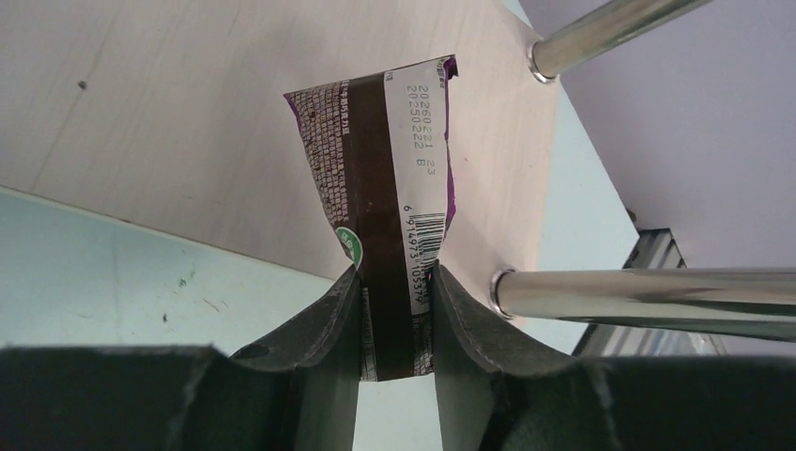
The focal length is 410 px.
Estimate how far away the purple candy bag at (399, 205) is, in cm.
13.1
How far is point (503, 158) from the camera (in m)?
0.246
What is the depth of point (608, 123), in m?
0.442
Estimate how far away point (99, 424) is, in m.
0.030
